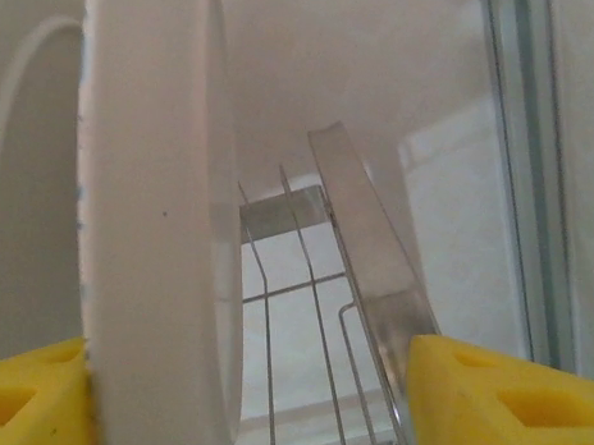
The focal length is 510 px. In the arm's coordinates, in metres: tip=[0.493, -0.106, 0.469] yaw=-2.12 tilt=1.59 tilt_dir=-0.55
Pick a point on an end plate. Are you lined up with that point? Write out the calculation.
End plate: at (156, 173)
Where the gripper would land if lowered vertically: (267, 358)
Gap right in the image ≈ -0.006 m
Gap up in the image ≈ 0.001 m
Image right, in the arm's axes = (cos(yaw), sin(yaw)) = (cos(-2.12), sin(-2.12)) = (-0.522, -0.853)
Image up, in the arm's axes = (-sin(yaw), cos(yaw)) = (0.853, -0.522)
Move = gap right × image right + gap up × image up = -0.006 × (-0.522, -0.853) + 0.001 × (0.853, -0.522) = (0.004, 0.005) m
New position = tip + move = (0.493, -0.106) + (0.004, 0.005) = (0.497, -0.101) m
Length of the move = √(0.004² + 0.005²) = 0.006 m
Lined up (within 0.02 m)? 0.006 < 0.02, so yes
